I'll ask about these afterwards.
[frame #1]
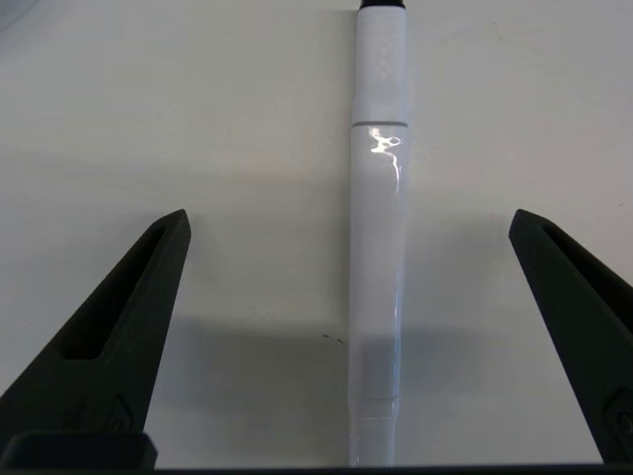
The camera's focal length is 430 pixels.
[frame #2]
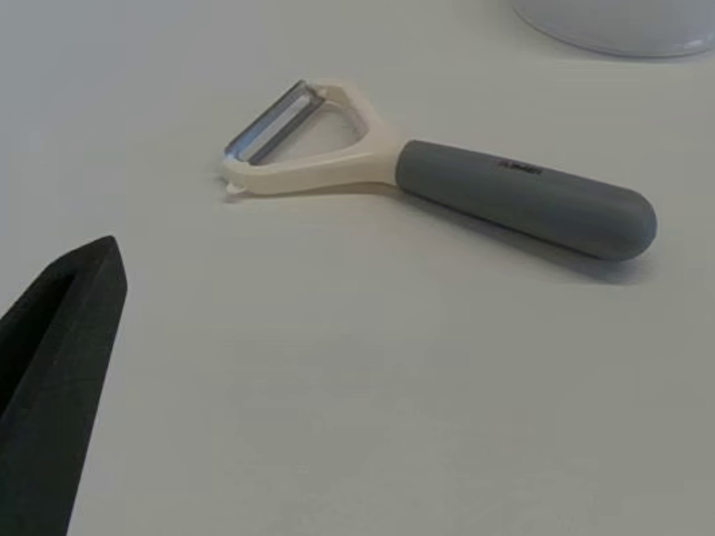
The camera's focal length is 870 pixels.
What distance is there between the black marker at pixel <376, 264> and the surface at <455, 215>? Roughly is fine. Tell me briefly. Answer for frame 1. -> Estimated: 3cm.
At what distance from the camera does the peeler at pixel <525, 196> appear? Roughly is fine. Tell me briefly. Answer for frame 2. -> Maybe 27cm.
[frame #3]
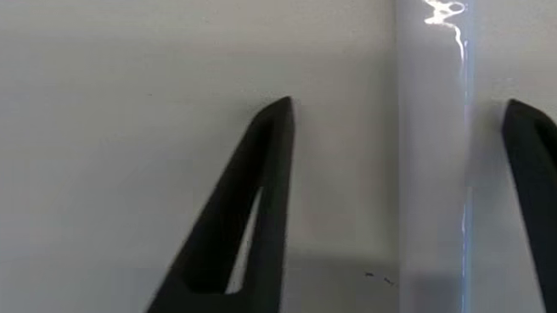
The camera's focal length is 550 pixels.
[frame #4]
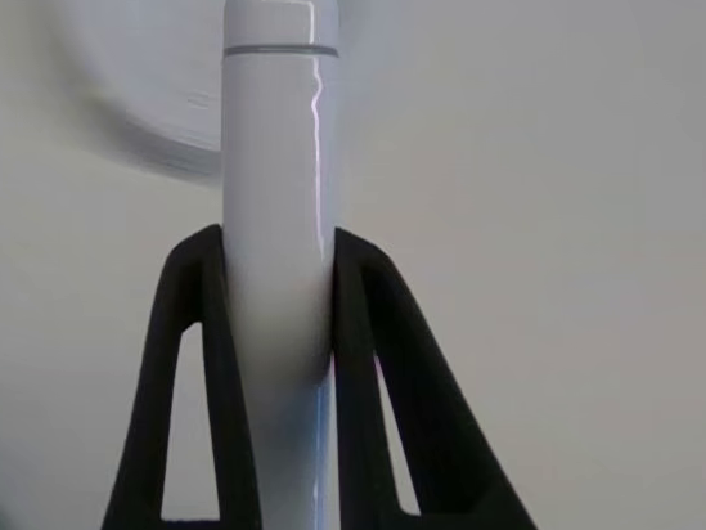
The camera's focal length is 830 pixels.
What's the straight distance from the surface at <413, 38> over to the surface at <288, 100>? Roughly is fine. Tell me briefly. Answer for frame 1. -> Estimated: 4cm.
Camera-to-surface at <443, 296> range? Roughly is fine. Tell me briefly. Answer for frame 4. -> About 29cm.
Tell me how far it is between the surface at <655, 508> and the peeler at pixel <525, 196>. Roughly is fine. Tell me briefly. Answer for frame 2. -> Looks like 11cm.
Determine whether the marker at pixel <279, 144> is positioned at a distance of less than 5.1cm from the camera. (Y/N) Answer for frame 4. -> N
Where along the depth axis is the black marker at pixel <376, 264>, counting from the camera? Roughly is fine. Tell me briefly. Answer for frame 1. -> Somewhere near 13cm.
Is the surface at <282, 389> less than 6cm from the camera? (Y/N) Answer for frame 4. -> N
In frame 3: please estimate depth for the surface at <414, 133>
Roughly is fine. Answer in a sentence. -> The surface at <414, 133> sits about 12cm away.
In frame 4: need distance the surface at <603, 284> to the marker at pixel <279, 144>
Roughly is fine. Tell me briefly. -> Looks like 22cm.
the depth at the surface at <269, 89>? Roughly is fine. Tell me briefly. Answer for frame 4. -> Looks like 11cm.
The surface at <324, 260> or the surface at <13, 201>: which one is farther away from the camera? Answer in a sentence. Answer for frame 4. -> It would be the surface at <13, 201>.
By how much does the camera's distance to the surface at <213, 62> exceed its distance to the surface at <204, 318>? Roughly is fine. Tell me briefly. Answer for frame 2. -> About 12cm further away.
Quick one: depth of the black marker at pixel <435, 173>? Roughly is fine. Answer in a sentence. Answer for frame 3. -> I'd estimate 12cm.
